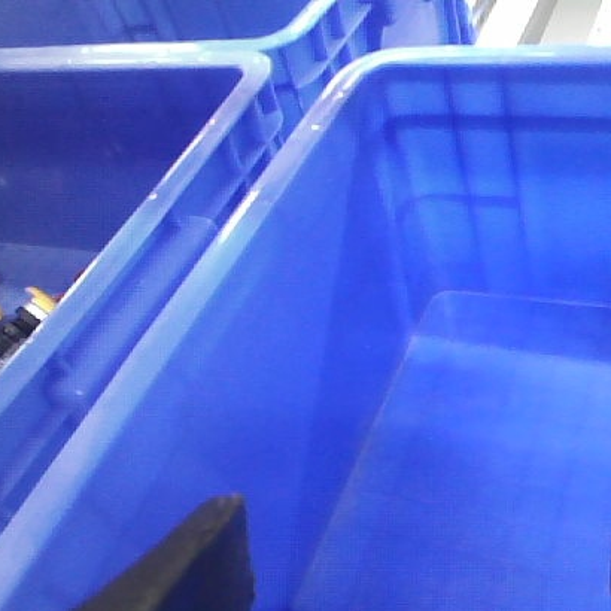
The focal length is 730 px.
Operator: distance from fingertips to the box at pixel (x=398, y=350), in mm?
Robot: 325 mm
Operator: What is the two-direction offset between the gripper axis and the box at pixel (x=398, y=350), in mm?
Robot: left 16 mm and down 89 mm
